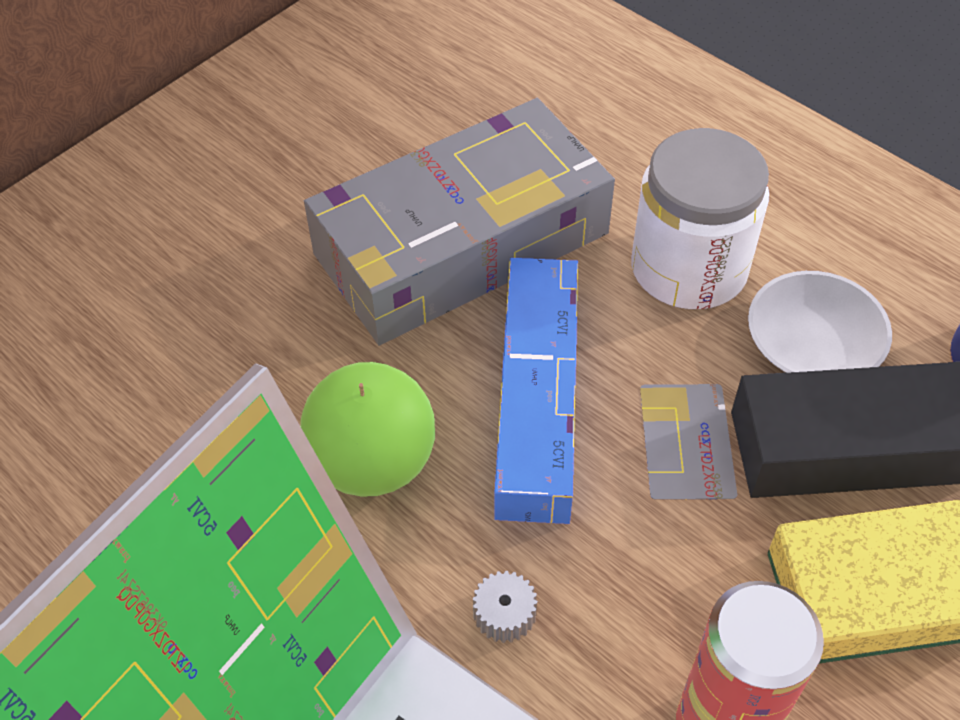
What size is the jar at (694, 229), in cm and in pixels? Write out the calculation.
True size ~ 12.0 cm
Edge pixels: (674, 305), (721, 130)
Apparent size = sqrt((721 - 674)**2 + (305 - 130)**2) = 181 px
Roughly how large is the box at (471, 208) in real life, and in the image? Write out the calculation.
True size ~ 20.0 cm
Edge pixels: (331, 278), (588, 151)
Apparent size = sqrt((588 - 331)**2 + (278 - 151)**2) = 287 px
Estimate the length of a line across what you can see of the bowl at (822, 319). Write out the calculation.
True size ~ 9.2 cm
Edge pixels: (749, 324), (886, 316)
Apparent size = sqrt((886 - 749)**2 + (324 - 316)**2) = 137 px
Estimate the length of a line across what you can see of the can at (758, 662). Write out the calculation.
True size ~ 5.1 cm
Edge pixels: (700, 642), (808, 680)
Apparent size = sqrt((808 - 700)**2 + (680 - 642)**2) = 114 px
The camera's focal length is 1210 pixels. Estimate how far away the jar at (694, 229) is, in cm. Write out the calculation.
Depth = focal length * true size / apparent size = 1210 * 12.0 / 181 = 80.2 cm
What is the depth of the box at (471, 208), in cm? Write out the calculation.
Depth = focal length * true size / apparent size = 1210 * 20.0 / 287 = 84.3 cm
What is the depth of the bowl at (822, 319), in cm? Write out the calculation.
Depth = focal length * true size / apparent size = 1210 * 9.2 / 137 = 81.3 cm
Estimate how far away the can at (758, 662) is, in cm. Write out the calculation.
Depth = focal length * true size / apparent size = 1210 * 5.1 / 114 = 54.1 cm
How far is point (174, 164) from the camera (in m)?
0.927
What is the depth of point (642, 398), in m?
0.797
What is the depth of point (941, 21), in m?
2.078
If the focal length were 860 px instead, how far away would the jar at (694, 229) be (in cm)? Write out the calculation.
Depth = focal length * true size / apparent size = 860 * 12.0 / 181 = 57.0 cm
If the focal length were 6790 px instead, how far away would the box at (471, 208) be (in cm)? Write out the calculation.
Depth = focal length * true size / apparent size = 6790 * 20.0 / 287 = 473.2 cm
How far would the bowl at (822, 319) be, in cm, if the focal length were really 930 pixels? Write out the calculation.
Depth = focal length * true size / apparent size = 930 * 9.2 / 137 = 62.5 cm
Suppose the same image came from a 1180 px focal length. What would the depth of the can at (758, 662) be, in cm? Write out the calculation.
Depth = focal length * true size / apparent size = 1180 * 5.1 / 114 = 52.8 cm
